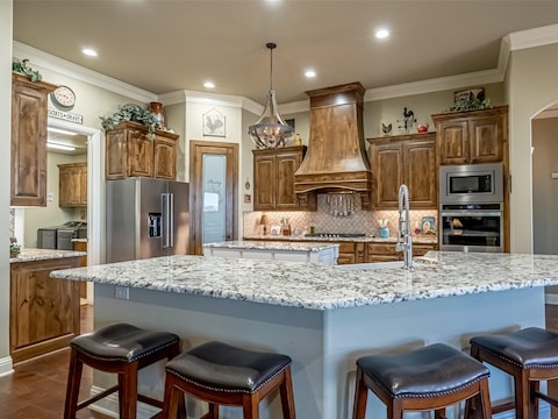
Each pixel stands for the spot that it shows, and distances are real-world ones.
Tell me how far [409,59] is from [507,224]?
227cm

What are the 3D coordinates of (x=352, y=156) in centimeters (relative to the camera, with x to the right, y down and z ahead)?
(110, -78, 540)

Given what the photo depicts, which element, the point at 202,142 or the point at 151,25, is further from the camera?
the point at 202,142

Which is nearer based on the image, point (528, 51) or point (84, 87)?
point (528, 51)

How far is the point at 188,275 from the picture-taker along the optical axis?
6.51 ft

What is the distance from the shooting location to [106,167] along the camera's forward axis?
5182 mm

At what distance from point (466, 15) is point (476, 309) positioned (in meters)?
2.88

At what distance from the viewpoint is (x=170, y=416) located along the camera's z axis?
1.53 metres

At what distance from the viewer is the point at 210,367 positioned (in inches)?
58.6

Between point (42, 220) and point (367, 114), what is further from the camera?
point (42, 220)

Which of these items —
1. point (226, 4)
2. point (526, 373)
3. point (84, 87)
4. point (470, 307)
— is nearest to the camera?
point (526, 373)

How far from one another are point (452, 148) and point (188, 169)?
147 inches

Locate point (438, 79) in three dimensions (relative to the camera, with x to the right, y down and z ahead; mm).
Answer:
(2245, -1818, 4995)

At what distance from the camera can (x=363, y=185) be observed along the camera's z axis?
5.26m

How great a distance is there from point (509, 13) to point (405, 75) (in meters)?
1.71

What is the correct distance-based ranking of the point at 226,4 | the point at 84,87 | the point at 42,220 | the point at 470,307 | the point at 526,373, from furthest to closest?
the point at 42,220
the point at 84,87
the point at 226,4
the point at 470,307
the point at 526,373

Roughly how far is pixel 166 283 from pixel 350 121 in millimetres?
4308

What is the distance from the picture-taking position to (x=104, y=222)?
5.18 m

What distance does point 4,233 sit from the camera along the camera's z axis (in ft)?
10.1

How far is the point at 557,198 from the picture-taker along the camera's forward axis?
467 centimetres

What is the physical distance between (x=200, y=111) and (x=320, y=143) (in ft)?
6.29

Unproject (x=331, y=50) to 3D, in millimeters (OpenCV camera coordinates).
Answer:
(617, -1822, 4217)

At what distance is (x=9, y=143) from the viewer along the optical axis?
3.17 m
